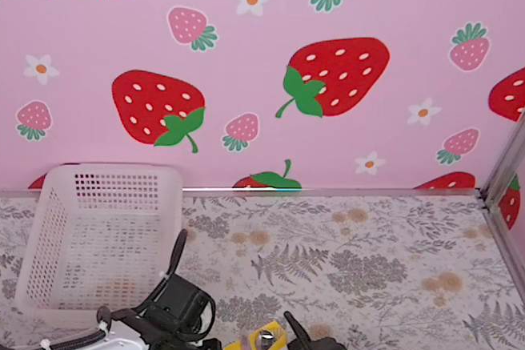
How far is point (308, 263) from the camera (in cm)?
113.2
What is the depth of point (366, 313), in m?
1.054
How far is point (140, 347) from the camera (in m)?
0.659
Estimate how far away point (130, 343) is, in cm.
64.9
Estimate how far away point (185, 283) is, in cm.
76.1
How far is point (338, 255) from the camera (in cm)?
114.6
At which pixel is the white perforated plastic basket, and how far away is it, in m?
(101, 235), 1.170 m
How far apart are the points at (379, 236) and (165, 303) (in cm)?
59.8
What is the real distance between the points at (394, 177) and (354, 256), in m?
0.245
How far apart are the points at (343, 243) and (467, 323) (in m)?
0.267
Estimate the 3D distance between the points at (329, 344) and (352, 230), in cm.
46.9
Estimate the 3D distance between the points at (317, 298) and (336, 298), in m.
0.035
